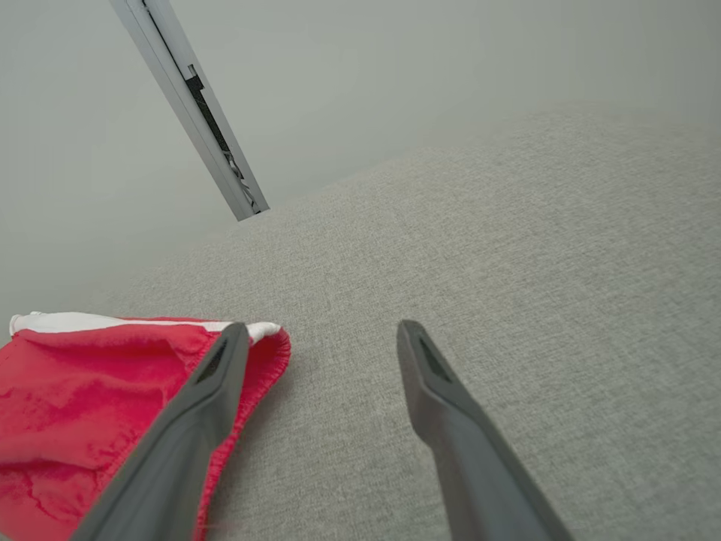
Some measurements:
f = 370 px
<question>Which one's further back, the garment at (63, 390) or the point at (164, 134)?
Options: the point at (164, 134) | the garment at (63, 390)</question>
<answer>the point at (164, 134)</answer>
